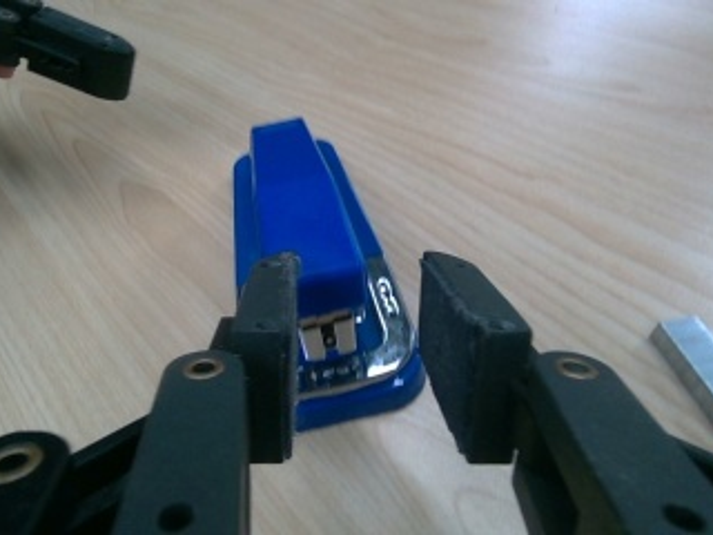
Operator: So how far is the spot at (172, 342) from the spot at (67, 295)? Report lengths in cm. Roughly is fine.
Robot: I'd say 6 centimeters.
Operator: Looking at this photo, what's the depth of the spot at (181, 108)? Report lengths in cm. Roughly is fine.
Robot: Somewhere near 28 centimeters.
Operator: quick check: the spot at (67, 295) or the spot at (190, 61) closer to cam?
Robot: The spot at (67, 295), I think.
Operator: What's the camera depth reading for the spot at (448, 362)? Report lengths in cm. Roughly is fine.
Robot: I'd estimate 9 centimeters.
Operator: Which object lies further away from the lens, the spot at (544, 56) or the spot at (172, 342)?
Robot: I'd go with the spot at (544, 56).
